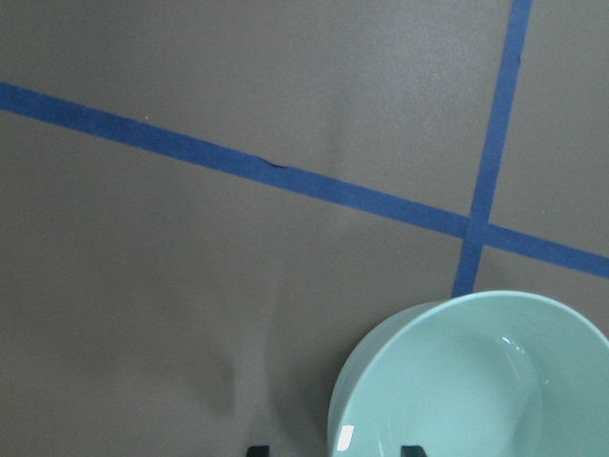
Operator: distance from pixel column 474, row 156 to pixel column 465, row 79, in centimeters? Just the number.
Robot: 3
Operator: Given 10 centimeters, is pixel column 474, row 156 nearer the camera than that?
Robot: No
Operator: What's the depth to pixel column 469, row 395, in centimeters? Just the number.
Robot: 19
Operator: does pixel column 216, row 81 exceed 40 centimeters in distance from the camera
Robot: No
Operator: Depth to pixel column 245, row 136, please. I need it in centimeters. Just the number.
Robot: 18
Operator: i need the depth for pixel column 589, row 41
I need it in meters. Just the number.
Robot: 0.21
